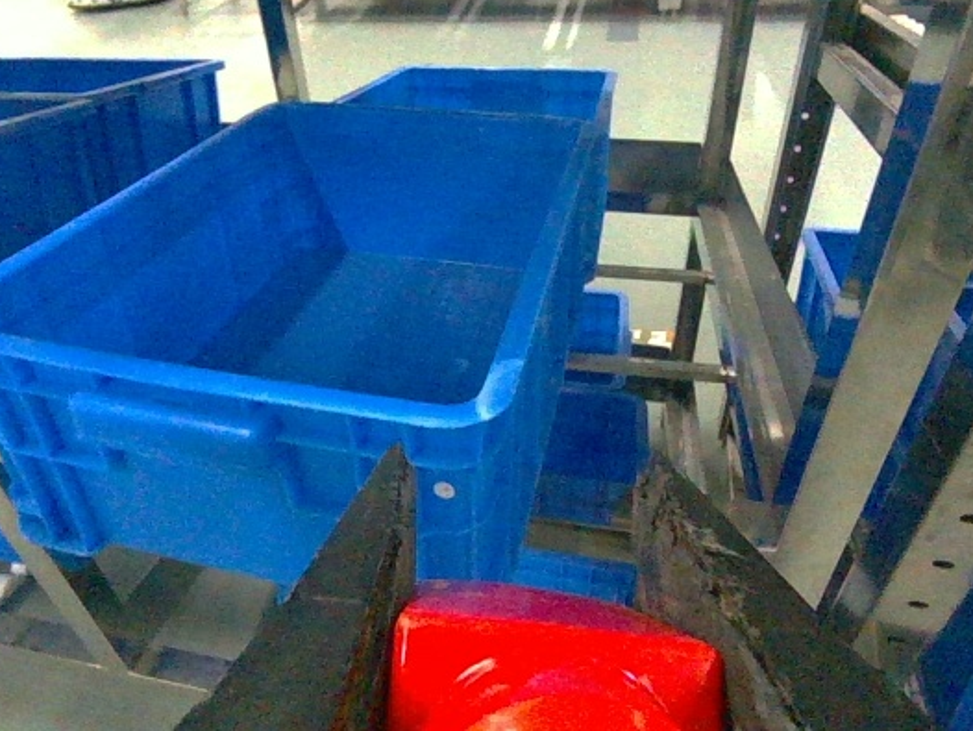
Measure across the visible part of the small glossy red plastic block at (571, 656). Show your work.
Actual size ~ 3.2 cm
Endpoints: (394, 656), (718, 656)
Size in pixels = 718 - 394 = 324 px
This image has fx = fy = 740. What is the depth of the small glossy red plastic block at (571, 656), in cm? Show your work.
Depth = focal length * actual size / size in pixels = 740 * 3.2 / 324 = 7.3 cm
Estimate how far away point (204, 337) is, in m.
0.65
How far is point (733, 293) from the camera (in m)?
0.80
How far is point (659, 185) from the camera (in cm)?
109.7
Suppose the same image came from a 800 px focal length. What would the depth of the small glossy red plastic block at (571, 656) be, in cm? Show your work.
Depth = focal length * actual size / size in pixels = 800 * 3.2 / 324 = 7.9 cm
